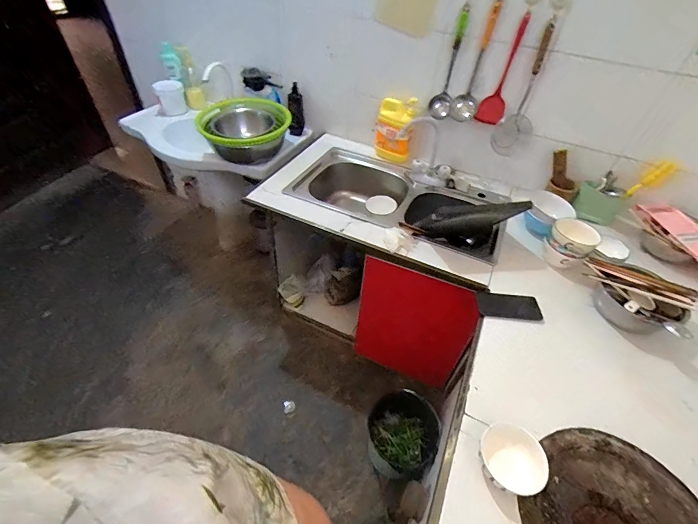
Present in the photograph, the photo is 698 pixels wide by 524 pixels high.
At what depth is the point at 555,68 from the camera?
1.044 meters

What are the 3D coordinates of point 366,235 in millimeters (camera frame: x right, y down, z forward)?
(56, -88, 1102)

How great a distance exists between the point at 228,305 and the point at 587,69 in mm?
1761

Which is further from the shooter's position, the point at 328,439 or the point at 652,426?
the point at 328,439

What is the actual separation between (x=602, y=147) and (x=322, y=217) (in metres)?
0.944

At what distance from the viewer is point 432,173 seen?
129.7 cm

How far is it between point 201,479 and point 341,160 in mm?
1391

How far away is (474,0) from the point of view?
3.307 ft

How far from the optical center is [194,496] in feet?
0.540

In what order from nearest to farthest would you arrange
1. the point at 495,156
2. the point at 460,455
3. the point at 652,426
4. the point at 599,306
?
the point at 460,455
the point at 652,426
the point at 599,306
the point at 495,156

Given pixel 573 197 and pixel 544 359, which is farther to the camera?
pixel 573 197

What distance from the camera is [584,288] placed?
0.946 meters

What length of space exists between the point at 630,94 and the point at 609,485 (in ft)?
3.427

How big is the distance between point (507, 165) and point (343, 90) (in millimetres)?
753

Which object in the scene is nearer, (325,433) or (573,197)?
(573,197)

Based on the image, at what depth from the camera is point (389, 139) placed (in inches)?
54.15

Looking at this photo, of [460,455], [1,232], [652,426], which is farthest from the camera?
[1,232]

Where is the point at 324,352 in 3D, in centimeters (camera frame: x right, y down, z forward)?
(-11.8, 42.8, 161.0)

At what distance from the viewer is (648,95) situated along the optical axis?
985 millimetres

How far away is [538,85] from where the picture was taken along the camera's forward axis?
3.562ft

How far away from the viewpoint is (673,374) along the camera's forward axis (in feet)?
2.556

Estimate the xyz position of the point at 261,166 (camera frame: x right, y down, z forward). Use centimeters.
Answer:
(-37.2, -40.7, 144.3)

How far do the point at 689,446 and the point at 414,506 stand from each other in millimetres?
667
